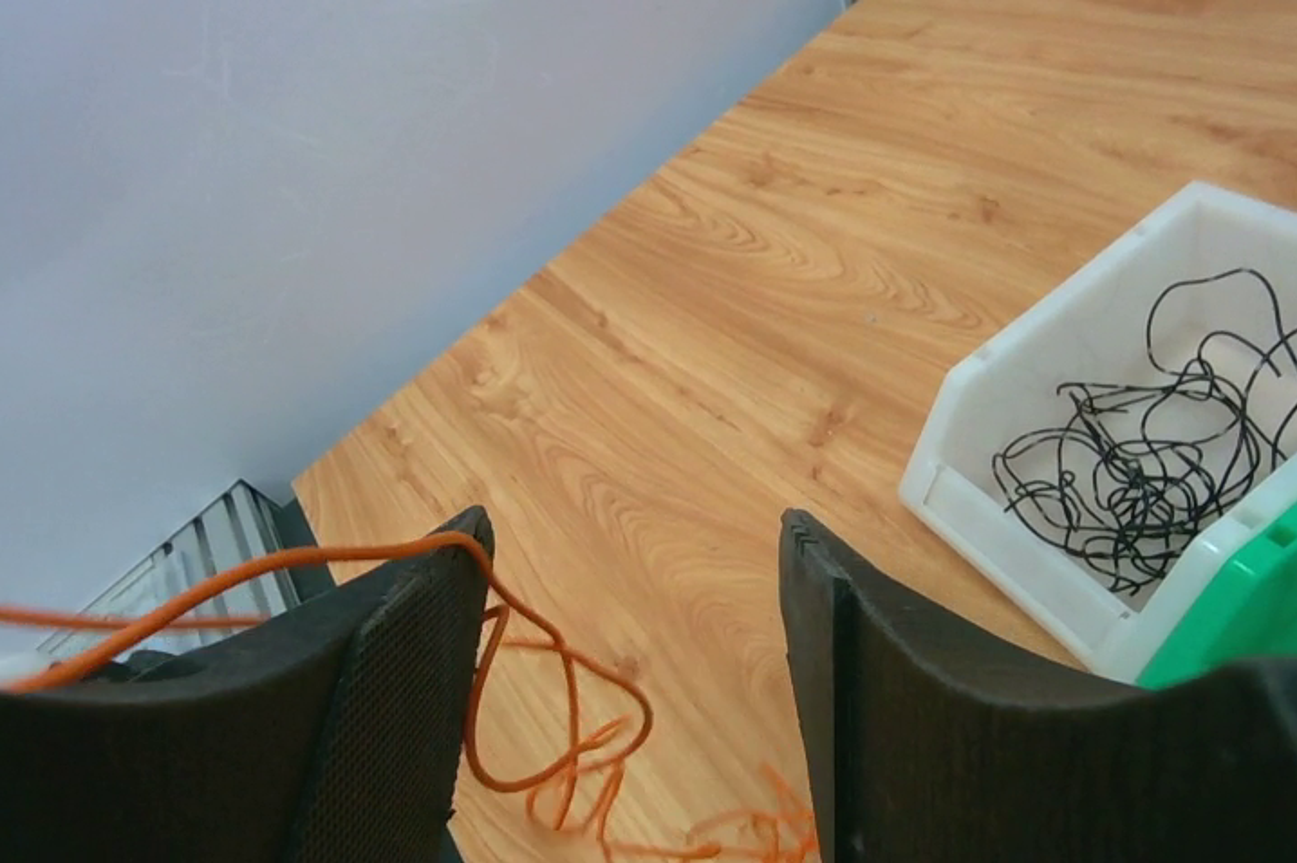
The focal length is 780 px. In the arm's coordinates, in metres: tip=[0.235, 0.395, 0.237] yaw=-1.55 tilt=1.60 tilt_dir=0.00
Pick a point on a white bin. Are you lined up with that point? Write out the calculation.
White bin: pixel (1214, 230)
Spot straight below the gripper: (873, 834)
Offset right in the image ≈ 0.194 m
Offset up in the image ≈ 0.191 m
Image right, in the arm's axes = (cos(yaw), sin(yaw)) = (cos(-1.55), sin(-1.55)) = (0.021, -1.000)
Image up, in the arm's axes = (-sin(yaw), cos(yaw)) = (1.000, 0.021)
Move = offset right × image right + offset up × image up = 0.194 × (0.021, -1.000) + 0.191 × (1.000, 0.021) = (0.195, -0.190) m
Goal = tip + move = (0.235, 0.395) + (0.195, -0.190) = (0.430, 0.205) m
Distance to move = √(0.195² + (-0.190)²) = 0.272 m
Lined up (within 0.02 m)? 0.272 ≥ 0.02, so no
